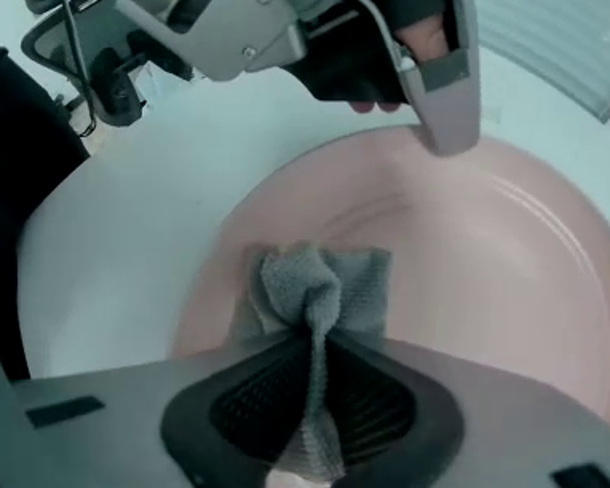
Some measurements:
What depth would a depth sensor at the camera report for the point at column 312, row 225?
0.124m.

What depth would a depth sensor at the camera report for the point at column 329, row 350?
0.103m.

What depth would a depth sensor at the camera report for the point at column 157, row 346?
0.125m.

